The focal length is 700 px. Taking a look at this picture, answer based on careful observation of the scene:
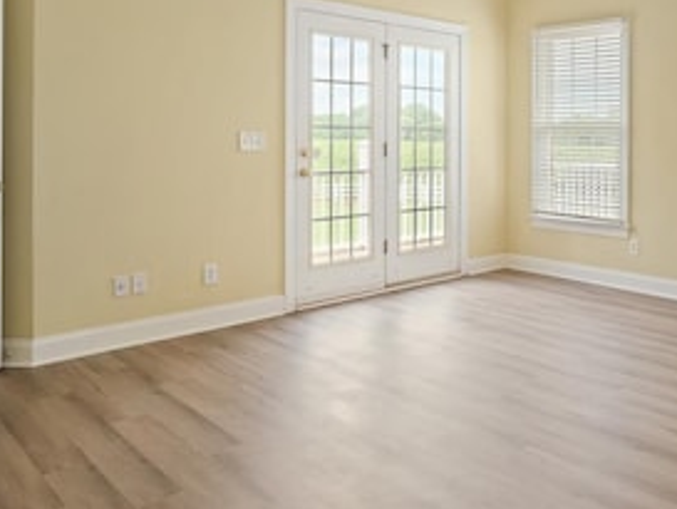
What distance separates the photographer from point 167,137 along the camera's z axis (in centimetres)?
484

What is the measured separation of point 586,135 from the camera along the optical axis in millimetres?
5732

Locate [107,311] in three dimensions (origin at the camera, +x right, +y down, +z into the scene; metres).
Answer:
(-1.32, 0.30, 4.79)

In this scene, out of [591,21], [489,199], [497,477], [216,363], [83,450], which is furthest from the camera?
[489,199]

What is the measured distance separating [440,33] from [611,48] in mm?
1500

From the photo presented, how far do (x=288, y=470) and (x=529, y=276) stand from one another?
384cm

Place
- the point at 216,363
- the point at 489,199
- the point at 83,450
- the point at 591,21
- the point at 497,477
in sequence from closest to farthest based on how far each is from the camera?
1. the point at 497,477
2. the point at 83,450
3. the point at 216,363
4. the point at 591,21
5. the point at 489,199

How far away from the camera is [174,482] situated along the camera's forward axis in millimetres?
2985

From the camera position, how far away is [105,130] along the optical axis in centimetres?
464

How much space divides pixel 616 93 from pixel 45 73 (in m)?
4.05

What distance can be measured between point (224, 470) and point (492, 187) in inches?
165

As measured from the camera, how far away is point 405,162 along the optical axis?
595 centimetres

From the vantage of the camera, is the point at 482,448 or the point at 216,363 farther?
the point at 216,363

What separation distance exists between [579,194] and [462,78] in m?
1.49

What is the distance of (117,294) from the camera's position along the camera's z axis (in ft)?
15.8

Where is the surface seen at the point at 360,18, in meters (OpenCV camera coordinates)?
(0.19, -1.87, 5.47)

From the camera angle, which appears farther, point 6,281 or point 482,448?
point 6,281

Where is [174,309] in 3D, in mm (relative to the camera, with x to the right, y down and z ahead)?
(-990, 314, 5025)

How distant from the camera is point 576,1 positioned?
18.5 feet

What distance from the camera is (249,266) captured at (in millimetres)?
5291

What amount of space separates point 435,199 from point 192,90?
2316mm

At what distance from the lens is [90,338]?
4.73 metres

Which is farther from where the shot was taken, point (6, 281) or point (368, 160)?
point (368, 160)
